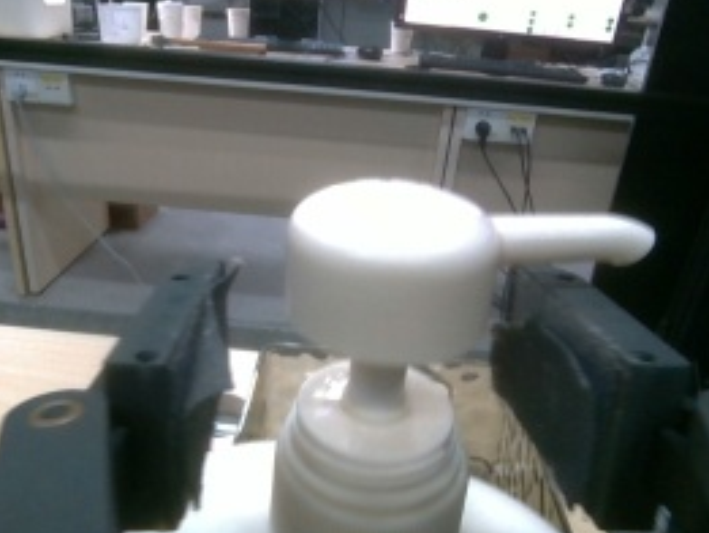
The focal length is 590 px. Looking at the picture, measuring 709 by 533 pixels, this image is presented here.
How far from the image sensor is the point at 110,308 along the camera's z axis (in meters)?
1.700

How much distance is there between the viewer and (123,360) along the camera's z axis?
6.9cm

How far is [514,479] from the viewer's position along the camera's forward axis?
361mm

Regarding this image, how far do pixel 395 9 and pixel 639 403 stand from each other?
1754mm

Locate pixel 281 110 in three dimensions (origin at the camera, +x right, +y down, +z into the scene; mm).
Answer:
(-181, -383, 1435)

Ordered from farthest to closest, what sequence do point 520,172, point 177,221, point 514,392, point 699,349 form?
point 177,221, point 520,172, point 699,349, point 514,392

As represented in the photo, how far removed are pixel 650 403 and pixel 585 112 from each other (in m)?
1.134

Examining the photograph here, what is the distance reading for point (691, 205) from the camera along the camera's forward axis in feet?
3.810

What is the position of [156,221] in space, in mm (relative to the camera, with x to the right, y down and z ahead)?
(-787, -178, 2288)

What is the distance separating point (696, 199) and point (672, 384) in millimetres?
1249

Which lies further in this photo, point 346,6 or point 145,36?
point 346,6

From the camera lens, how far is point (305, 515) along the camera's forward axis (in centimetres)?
8.4

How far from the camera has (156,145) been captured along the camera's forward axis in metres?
1.495

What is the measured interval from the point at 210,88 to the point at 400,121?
1.545ft

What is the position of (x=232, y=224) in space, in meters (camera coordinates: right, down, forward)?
(-0.488, -0.168, 2.321)

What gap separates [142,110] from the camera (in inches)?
57.30

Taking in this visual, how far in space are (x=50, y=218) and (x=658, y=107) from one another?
157.4 cm

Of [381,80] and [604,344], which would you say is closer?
[604,344]

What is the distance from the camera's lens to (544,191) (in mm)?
1473

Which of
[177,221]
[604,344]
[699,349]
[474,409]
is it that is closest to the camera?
[604,344]

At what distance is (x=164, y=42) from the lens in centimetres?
149.0

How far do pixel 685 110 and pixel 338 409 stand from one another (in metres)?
1.166
